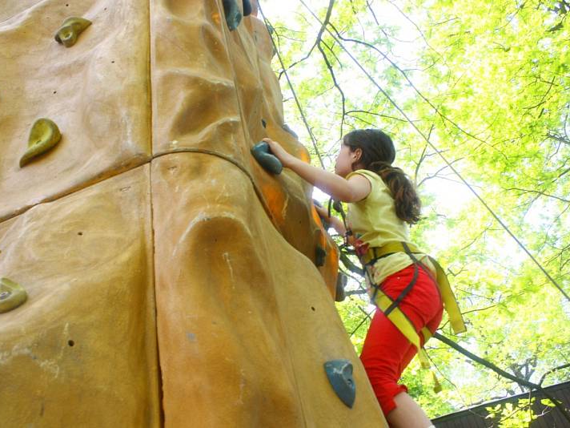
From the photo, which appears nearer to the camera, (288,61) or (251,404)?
(251,404)

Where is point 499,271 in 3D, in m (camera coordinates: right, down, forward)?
(2.89, 0.77, 7.44)

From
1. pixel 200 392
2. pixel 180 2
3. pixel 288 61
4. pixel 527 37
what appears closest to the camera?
pixel 200 392

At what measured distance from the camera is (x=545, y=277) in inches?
263

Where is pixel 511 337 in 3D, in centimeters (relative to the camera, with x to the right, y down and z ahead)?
(363, 197, 881)

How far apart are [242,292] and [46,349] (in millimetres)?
487

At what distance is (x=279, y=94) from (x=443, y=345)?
509cm

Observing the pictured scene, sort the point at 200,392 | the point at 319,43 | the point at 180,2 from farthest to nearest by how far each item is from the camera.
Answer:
1. the point at 319,43
2. the point at 180,2
3. the point at 200,392

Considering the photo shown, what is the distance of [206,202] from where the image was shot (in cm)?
149

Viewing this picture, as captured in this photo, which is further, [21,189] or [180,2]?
[180,2]

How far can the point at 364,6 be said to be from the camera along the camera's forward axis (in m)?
6.14

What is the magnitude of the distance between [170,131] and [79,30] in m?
0.90

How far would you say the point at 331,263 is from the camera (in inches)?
110

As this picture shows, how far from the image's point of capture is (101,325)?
1.28 metres

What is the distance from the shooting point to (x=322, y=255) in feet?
8.65

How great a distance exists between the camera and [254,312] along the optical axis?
4.63 ft

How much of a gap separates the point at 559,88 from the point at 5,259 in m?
6.38

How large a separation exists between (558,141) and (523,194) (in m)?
1.19

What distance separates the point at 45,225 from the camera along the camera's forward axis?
1489mm

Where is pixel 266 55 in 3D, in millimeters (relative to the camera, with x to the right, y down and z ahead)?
(-119, -993, 3432)

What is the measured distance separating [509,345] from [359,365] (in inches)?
294

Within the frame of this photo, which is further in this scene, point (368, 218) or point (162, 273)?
point (368, 218)

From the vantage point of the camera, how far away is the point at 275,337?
4.78ft
